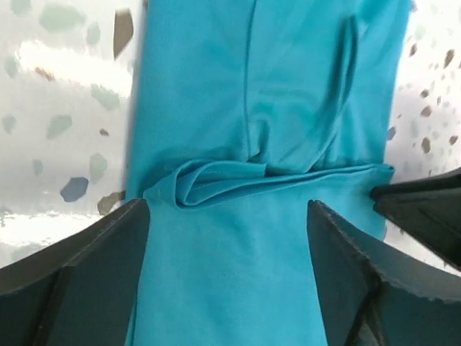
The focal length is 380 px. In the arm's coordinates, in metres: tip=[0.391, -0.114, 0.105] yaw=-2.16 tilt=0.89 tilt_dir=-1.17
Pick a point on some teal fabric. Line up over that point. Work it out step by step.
Teal fabric: pixel (278, 12)
Going straight down, the gripper lands at: (144, 169)
Offset right in the image ≈ 0.096 m
Offset up in the image ≈ 0.101 m
Image right, in the arm's axes = (cos(yaw), sin(yaw)) = (cos(-2.16), sin(-2.16)) = (-0.556, -0.831)
Image up, in the arm's axes = (-sin(yaw), cos(yaw)) = (0.831, -0.556)
Move = offset right * image right + offset up * image up = 0.096 * (-0.556, -0.831) + 0.101 * (0.831, -0.556) = (0.031, -0.136) m
Goal = tip + move = (0.391, -0.114) + (0.031, -0.136) = (0.422, -0.250) m
Length of the move = sqrt(0.031^2 + (-0.136)^2) = 0.139 m
Lined up to begin with (within 0.02 m)? 0.139 >= 0.02, so no
